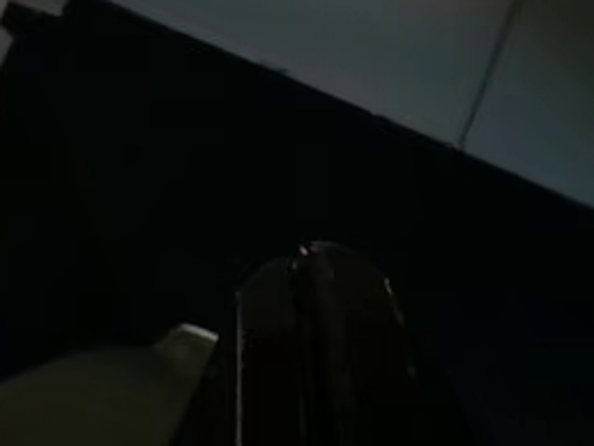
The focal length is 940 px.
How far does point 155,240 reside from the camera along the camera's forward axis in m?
0.70

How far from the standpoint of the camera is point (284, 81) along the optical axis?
27.83 inches

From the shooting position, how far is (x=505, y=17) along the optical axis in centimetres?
71.5

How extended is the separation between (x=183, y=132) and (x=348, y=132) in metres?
0.12

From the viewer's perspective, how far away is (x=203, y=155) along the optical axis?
702 mm

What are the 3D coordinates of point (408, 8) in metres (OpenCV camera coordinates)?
(0.086, -0.167, 0.714)

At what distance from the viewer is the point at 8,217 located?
2.289 feet

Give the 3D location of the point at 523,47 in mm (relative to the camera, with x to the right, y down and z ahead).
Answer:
(172, -135, 713)

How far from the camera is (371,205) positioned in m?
0.70

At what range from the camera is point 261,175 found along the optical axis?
2.303 feet

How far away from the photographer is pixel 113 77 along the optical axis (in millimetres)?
705

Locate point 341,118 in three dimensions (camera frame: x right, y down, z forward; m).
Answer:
(0.034, -0.080, 0.706)

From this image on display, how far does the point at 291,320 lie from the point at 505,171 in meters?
0.64

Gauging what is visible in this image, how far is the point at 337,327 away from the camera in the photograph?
8.9 cm
